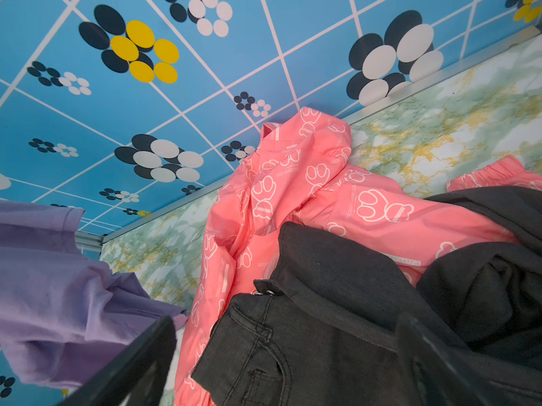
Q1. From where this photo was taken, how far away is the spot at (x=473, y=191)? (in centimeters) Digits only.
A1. 25.3

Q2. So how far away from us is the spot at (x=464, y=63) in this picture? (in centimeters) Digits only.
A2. 36.6

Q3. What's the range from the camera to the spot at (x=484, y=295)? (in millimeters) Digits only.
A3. 205

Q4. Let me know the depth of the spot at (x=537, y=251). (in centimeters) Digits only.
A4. 20.4

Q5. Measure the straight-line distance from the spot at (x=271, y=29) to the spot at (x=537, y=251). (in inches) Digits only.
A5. 15.4

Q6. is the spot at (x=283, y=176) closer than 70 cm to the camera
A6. Yes.

